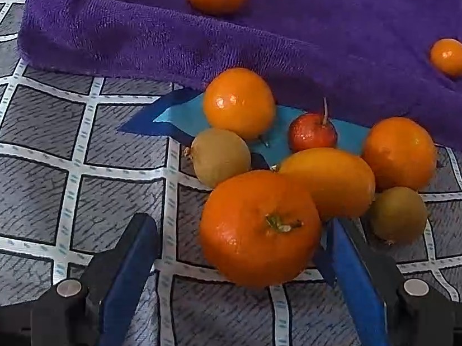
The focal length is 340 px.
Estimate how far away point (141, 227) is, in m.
0.101
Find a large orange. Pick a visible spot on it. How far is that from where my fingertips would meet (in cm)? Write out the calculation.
Where the fingertips would meet: at (241, 221), depth ~ 13.1 cm
Large orange: at (260, 228), depth ~ 10.2 cm
Ahead = object depth - fingertip depth = 10.2 - 13.1 = -2.9 cm
Right of the fingertips ~ 0.6 cm
Down from the fingertips ~ -0.5 cm
Straight-line distance = sqrt(ahead**2 + right**2 + down**2) = sqrt((-2.9)**2 + 0.6**2 + (-0.5)**2) = 3.0 cm
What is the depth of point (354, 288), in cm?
8.3
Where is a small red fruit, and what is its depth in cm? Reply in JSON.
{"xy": [312, 131], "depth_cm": 15.2}
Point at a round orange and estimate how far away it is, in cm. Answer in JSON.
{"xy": [399, 153], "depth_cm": 14.5}
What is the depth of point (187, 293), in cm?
11.0
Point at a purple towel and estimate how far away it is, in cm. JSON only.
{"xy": [332, 24], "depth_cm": 23.8}
